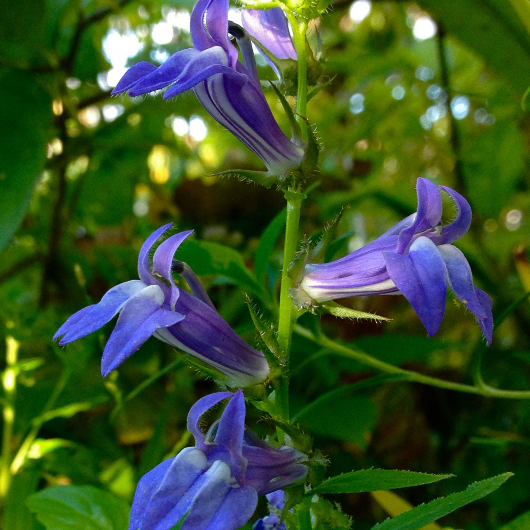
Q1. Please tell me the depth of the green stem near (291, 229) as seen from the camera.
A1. roughly 113 millimeters

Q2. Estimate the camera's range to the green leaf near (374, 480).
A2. roughly 101 millimeters

